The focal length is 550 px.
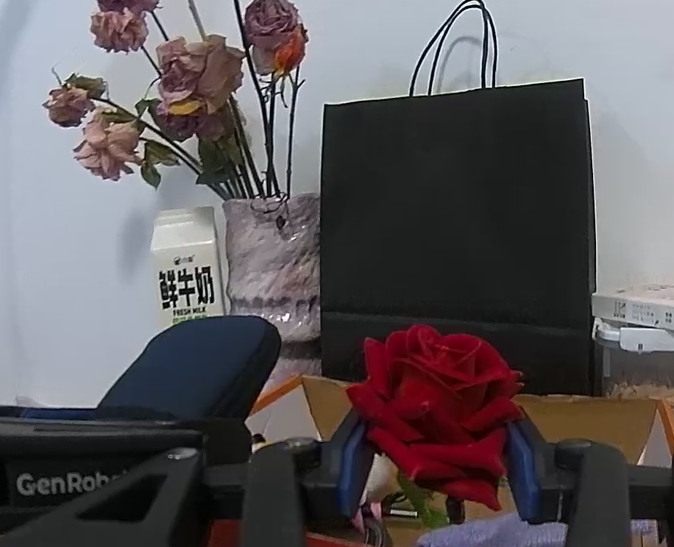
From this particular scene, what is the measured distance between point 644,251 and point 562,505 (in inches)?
18.47

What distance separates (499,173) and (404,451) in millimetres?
356

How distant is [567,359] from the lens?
16.29 inches

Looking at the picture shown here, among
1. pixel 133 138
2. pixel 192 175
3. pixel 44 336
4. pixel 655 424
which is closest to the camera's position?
pixel 655 424

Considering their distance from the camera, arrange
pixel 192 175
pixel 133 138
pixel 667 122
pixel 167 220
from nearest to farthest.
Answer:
pixel 667 122 → pixel 133 138 → pixel 167 220 → pixel 192 175

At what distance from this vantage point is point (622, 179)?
0.477 meters

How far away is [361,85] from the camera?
23.85 inches

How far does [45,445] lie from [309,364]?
1.587 feet

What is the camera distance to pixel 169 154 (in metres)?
0.565

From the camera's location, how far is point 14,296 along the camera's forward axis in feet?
3.604

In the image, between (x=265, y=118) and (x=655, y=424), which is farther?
(x=265, y=118)

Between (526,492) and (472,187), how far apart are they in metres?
0.378

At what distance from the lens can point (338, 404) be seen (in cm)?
50.1

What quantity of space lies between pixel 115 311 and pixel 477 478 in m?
0.883

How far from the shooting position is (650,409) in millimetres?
372

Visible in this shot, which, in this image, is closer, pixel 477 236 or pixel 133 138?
pixel 477 236

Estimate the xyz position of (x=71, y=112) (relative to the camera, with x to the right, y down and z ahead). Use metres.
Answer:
(-0.338, -0.196, 0.604)

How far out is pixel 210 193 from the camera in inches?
29.37

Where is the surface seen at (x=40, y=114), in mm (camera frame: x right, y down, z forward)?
(-617, -319, 968)

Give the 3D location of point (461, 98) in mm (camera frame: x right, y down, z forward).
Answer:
(103, -151, 445)

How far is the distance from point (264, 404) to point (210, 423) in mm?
296

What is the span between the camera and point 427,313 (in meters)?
0.479
